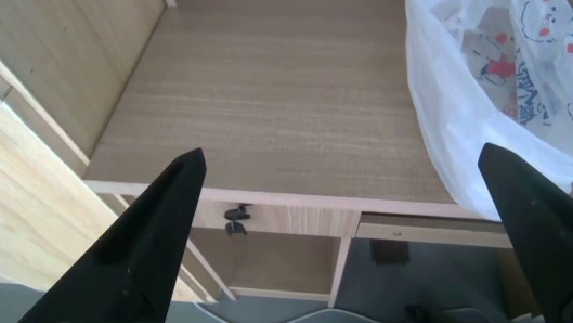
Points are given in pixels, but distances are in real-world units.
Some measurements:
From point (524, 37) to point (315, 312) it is 78.6 centimeters.
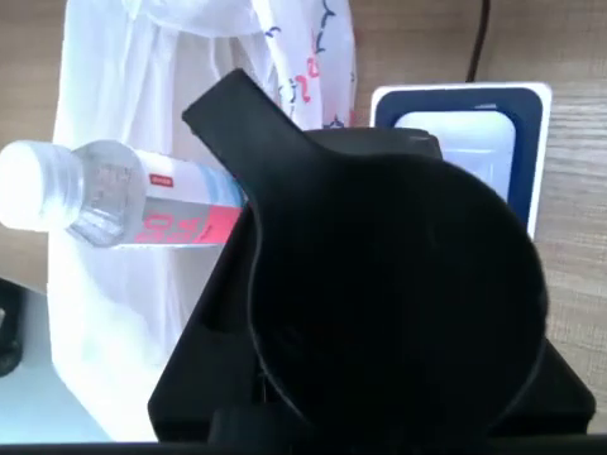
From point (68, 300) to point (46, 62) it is 34.1 centimeters.
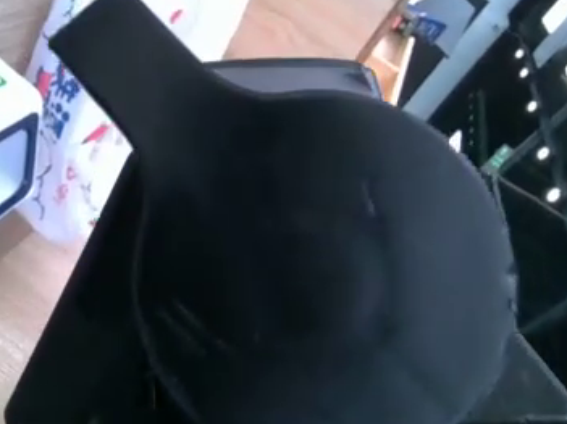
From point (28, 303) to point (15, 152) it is 31.7 centimeters.
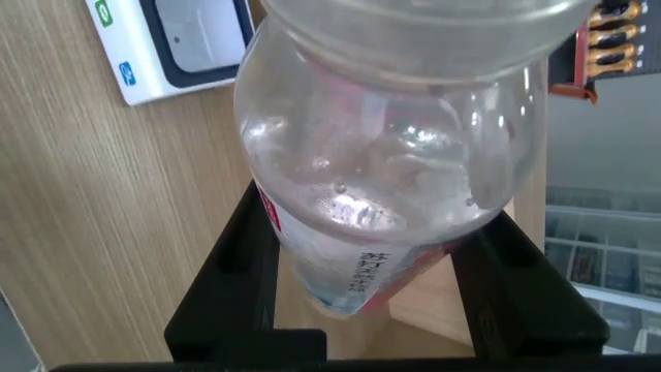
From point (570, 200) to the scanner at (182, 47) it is 417.7 centimeters.
